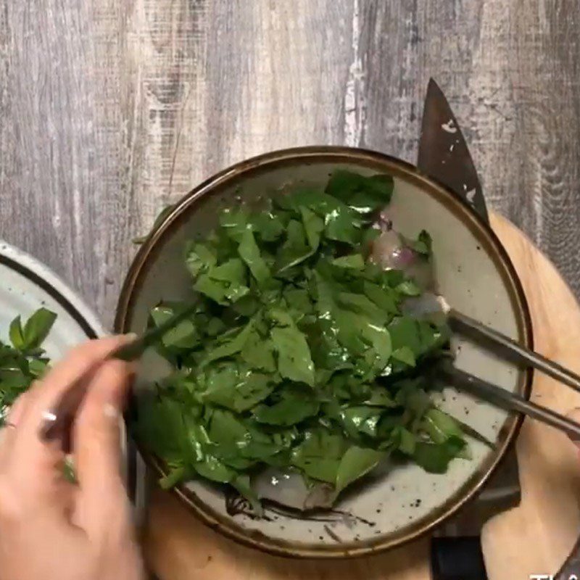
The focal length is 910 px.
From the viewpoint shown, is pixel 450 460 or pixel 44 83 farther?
pixel 44 83

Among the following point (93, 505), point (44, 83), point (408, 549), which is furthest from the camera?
point (44, 83)

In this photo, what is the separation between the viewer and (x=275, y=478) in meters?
0.79

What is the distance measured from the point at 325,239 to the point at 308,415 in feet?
0.50

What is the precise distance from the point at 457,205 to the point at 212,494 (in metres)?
0.32

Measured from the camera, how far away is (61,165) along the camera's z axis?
987 millimetres

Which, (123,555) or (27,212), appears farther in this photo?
(27,212)

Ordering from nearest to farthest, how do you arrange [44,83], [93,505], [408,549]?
[93,505] → [408,549] → [44,83]

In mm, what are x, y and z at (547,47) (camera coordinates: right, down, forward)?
(290, -274, 1021)

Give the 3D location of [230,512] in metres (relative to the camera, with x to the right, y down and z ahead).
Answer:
(-0.05, 0.19, 0.77)

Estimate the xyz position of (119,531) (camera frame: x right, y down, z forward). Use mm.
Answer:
(-132, 187, 702)

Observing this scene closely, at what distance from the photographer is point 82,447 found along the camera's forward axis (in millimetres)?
712

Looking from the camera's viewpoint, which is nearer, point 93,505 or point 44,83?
point 93,505

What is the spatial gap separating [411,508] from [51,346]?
387mm

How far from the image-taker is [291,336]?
29.3 inches

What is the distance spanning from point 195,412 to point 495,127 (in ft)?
1.58

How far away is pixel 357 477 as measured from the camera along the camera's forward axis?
0.76 m

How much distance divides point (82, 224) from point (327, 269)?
13.1 inches

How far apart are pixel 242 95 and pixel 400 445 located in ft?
1.44

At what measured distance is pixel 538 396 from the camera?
2.83ft

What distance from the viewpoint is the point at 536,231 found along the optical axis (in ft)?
3.29

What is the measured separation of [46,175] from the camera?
99 cm

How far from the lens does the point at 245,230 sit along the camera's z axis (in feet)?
2.52
